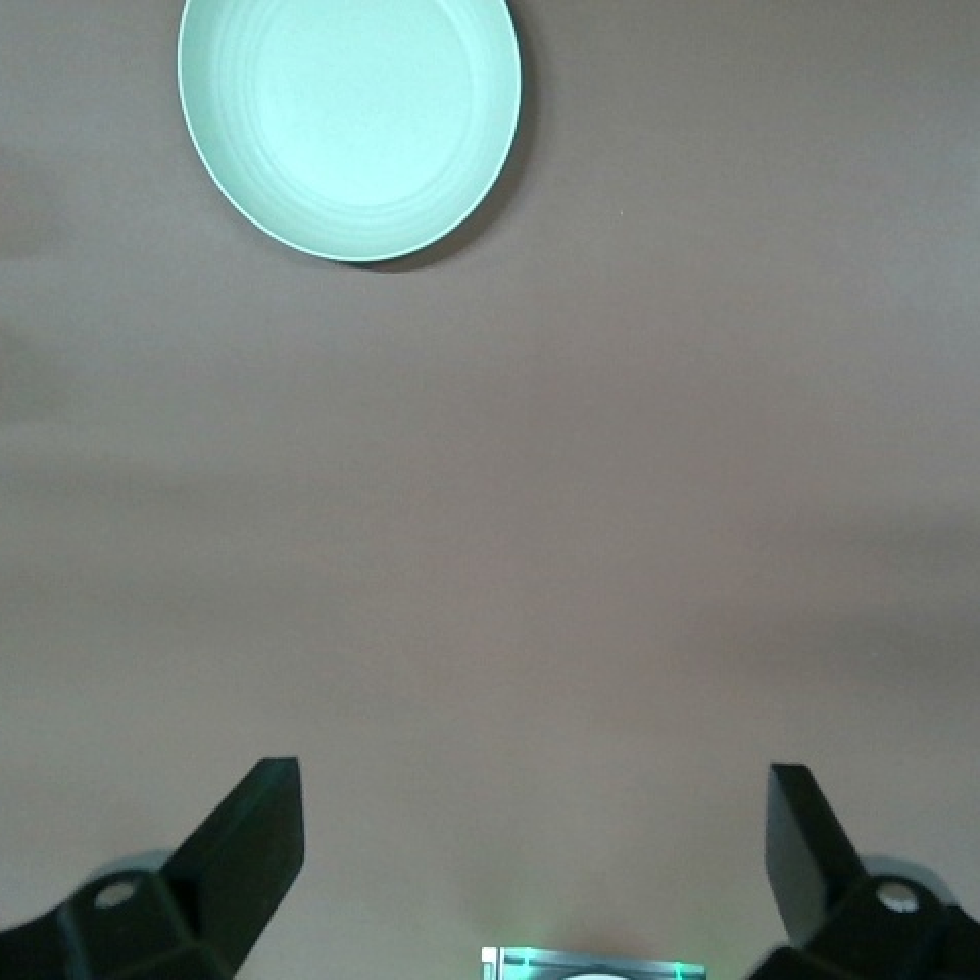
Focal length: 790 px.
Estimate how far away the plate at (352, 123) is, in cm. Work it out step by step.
Physical size ≈ 21.7 cm
Edge pixels: (190, 130), (515, 130)
Size in the image = 515 − 190 = 325 px
Depth = focal length × physical size ÷ size in the image = 790 × 21.7 ÷ 325 = 52.7 cm
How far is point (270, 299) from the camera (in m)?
0.567
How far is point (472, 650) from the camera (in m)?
0.613
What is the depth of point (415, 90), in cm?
53.0
